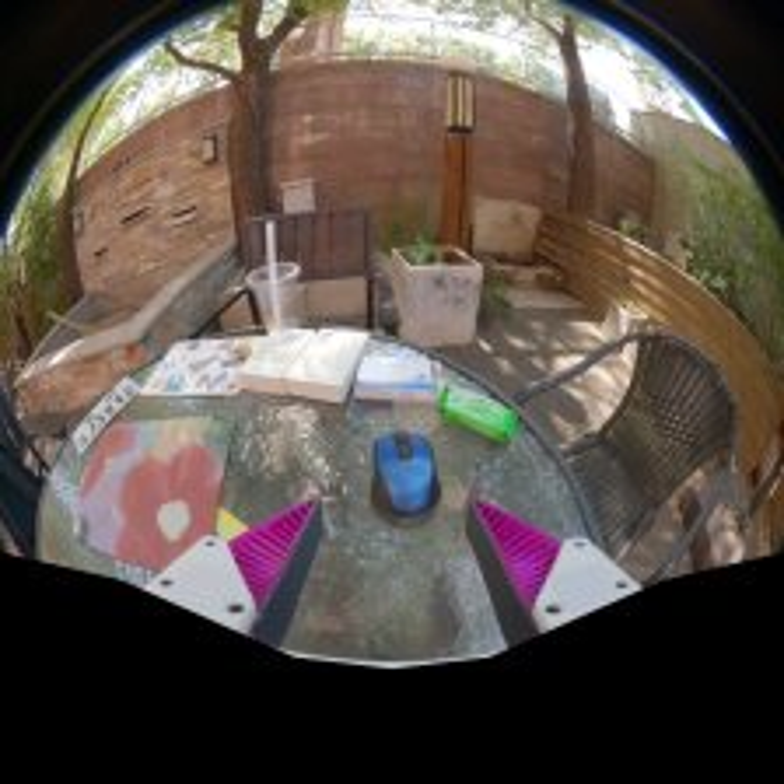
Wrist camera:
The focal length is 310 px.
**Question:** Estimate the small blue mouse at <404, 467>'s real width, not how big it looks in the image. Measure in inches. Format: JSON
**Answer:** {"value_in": 2.0}

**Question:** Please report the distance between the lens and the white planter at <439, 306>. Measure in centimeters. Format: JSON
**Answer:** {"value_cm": 162.1}

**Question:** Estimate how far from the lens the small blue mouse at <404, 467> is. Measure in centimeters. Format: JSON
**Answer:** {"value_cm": 26.2}

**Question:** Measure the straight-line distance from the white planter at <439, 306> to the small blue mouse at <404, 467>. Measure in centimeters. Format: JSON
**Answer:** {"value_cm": 147.9}

